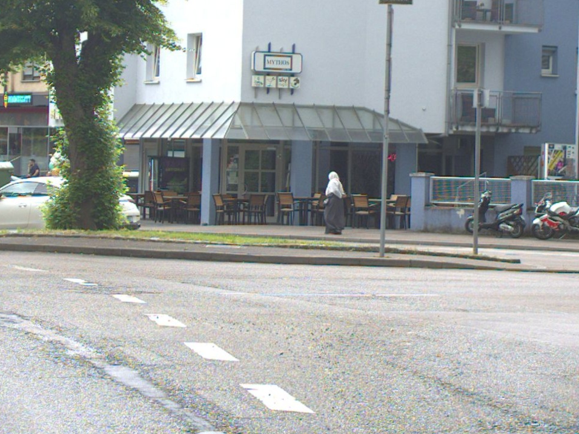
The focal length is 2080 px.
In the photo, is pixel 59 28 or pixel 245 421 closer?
pixel 245 421

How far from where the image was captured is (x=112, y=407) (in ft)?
40.7

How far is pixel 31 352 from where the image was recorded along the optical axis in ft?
51.5

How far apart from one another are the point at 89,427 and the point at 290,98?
45652mm

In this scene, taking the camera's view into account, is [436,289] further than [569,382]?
Yes

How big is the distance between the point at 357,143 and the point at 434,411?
175 feet

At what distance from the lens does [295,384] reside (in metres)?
14.0

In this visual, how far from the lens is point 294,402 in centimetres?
1289

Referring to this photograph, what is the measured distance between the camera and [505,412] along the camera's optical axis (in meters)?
13.0

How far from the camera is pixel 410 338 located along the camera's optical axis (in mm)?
18317

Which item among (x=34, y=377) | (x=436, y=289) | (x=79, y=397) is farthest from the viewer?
(x=436, y=289)

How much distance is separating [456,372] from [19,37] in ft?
78.2

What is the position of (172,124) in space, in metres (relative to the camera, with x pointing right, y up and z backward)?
(-3.36, 2.64, -59.73)

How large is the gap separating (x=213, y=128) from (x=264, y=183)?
194 inches

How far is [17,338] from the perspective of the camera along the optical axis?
16738 millimetres

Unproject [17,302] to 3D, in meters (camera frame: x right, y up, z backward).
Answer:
(-2.75, -0.86, -20.88)

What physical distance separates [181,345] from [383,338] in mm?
2249

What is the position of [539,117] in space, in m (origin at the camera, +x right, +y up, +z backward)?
(7.32, 2.91, -61.07)

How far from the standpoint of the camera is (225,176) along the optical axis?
191ft

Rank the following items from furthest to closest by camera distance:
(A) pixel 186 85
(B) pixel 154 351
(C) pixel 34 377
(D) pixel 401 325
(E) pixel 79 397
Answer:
(A) pixel 186 85 > (D) pixel 401 325 > (B) pixel 154 351 > (C) pixel 34 377 > (E) pixel 79 397

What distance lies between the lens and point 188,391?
13.4m

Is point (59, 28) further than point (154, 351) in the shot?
Yes

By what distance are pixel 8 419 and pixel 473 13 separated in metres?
47.7
